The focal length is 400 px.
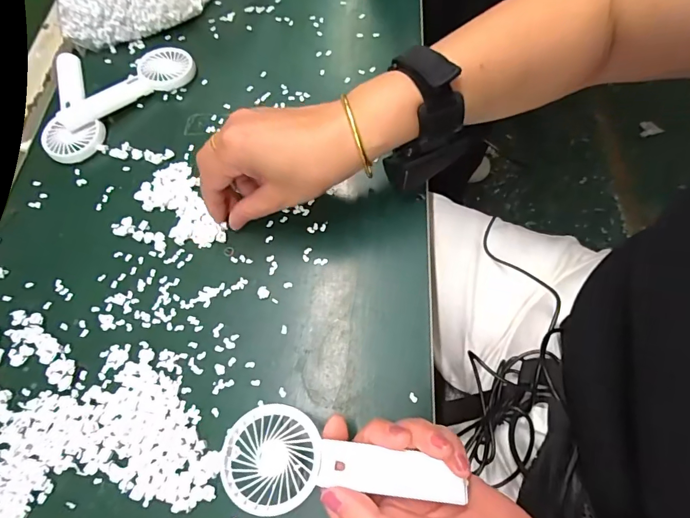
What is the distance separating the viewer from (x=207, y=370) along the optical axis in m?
0.306

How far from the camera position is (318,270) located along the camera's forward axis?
333 mm

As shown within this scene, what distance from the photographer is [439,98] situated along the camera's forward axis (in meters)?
0.269

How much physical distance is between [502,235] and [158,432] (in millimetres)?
394

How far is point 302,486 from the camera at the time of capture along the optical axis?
235mm

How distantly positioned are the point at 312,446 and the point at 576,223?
1167 millimetres

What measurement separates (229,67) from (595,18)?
0.338 metres

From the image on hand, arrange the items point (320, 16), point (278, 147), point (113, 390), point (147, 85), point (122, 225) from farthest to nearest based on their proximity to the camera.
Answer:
point (320, 16)
point (147, 85)
point (122, 225)
point (113, 390)
point (278, 147)

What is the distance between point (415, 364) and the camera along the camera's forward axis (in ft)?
0.990

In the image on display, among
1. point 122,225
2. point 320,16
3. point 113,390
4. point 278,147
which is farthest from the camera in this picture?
point 320,16

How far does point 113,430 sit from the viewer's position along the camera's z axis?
289mm

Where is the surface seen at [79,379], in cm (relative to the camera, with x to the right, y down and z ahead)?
(-20.4, 9.3, 30.8)

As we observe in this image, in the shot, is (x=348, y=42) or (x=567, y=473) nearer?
(x=567, y=473)

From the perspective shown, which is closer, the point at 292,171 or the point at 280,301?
the point at 292,171

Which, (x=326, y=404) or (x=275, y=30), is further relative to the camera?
(x=275, y=30)

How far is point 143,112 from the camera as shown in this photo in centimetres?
41.5

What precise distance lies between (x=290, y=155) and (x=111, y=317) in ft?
0.663

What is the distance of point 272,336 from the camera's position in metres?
0.313

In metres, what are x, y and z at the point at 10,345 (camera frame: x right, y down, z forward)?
(-0.268, 0.069, 0.320)

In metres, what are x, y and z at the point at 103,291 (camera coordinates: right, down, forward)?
(-0.204, 0.027, 0.337)

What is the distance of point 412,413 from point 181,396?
0.561 ft

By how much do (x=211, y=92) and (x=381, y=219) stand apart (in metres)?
0.232

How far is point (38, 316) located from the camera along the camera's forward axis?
0.330 m
